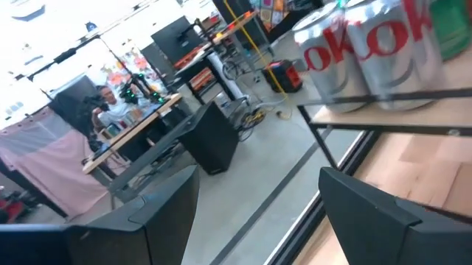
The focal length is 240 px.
Q1. How far apart sideways are the gripper tips and the silver cola can @ (377, 26), and in what direction? Tell me briefly.
A1. It's 11.2 cm right.

Q2. How big a vertical shift, in the gripper's frame, aims the gripper at the silver cola can @ (377, 26)? Tell me briefly.
A2. Target offset 7.4 cm up.

Q3. How far ahead along the tool axis is the silver cola can @ (377, 26) from the TCP? Tell me briefly.
A3. 13.1 cm ahead.

